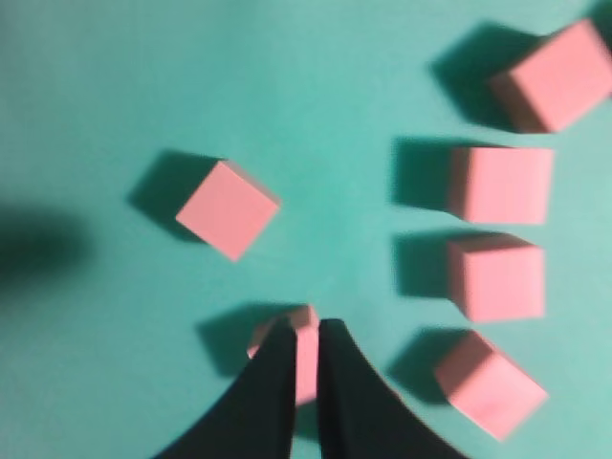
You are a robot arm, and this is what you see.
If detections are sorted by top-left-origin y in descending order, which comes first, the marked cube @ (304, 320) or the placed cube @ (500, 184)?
the marked cube
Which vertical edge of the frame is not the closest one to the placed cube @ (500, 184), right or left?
left
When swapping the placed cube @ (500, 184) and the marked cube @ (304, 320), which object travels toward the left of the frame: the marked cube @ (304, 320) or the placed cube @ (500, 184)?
the placed cube
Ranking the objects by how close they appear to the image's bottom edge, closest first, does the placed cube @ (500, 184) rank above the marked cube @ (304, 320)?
no
